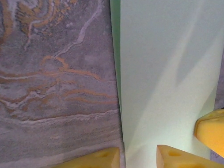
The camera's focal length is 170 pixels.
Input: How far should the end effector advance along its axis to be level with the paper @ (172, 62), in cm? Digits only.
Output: 3.4
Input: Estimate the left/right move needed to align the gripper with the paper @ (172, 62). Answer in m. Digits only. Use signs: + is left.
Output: -0.021
